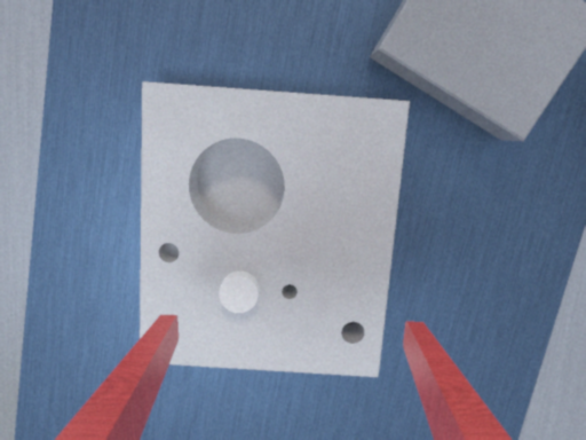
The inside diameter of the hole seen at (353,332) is 10 millimetres.
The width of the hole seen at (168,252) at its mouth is 8 millimetres.
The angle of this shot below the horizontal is 79 deg.
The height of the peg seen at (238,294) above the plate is 6 millimetres.
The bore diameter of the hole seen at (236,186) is 37 millimetres.
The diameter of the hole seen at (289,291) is 6 millimetres.
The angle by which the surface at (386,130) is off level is 0 deg.
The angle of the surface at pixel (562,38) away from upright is 90 deg.
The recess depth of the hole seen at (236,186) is 17 millimetres.
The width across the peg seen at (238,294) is 15 millimetres.
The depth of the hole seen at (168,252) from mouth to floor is 9 millimetres.
